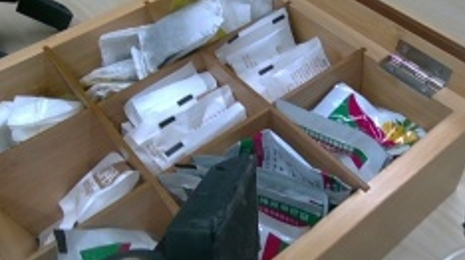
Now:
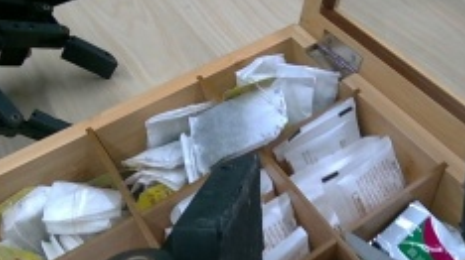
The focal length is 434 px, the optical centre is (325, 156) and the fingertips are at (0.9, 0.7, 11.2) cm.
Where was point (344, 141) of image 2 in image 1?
[280, 47]
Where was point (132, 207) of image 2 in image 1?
[89, 104]
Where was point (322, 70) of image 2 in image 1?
out of view
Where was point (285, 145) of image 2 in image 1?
[225, 48]
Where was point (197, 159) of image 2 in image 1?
[147, 63]
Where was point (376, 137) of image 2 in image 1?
[308, 42]
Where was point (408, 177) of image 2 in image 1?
[333, 63]
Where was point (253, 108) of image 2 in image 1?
[194, 14]
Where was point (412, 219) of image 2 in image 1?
[338, 96]
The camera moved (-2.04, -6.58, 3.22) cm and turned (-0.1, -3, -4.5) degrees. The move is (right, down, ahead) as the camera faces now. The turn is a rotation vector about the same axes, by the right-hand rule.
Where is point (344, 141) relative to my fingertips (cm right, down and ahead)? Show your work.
Same point in image 1: (280, 47)
Lens distortion: small
With the camera's turn undone = (280, 47) rotated by (0.1, 3, 4.5) degrees = (312, 44)
Parallax in y = 44 − 141 = -97 px
Pixels from centre = 44 − 156 = -112 px
Depth = (focal length × move down − pixels from centre × move ahead) ÷ parallax = (434 × (-6.58) − (-112) × 3.22) ÷ (-97) = (-2855.72 − (-360.64)) ÷ (-97) = -2495.08 ÷ (-97) = 25.7 cm
Right of the camera = (x − centre x) × depth ÷ focal length = (344 − 325) × 25.7 ÷ 434 = 1.1 cm
Down from the camera = (y − centre y) × depth ÷ focal length = (141 − 156) × 25.7 ÷ 434 = -0.9 cm
Offset = (right, down, depth) − fingertips = (1.1, -0.9, 25.7) − (0.9, 0.7, 11.2) = (0.2, -1.6, 14.5) cm
Between the fingers? no
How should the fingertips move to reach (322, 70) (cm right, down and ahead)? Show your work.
Same point in image 1: out of view, so can't triangulate
Depth by eye ≈ 26.9 cm
Right of the camera = (x − centre x) × depth ÷ focal length = (322 − 325) × 26.9 ÷ 434 = -0.2 cm
Down from the camera = (y − centre y) × depth ÷ focal length = (70 − 156) × 26.9 ÷ 434 = -5.3 cm
Offset = (right, down, depth) − fingertips = (-0.2, -5.3, 26.9) − (0.9, 0.7, 11.2) = (-1.1, -6.0, 15.7) cm
Between the fingers? no
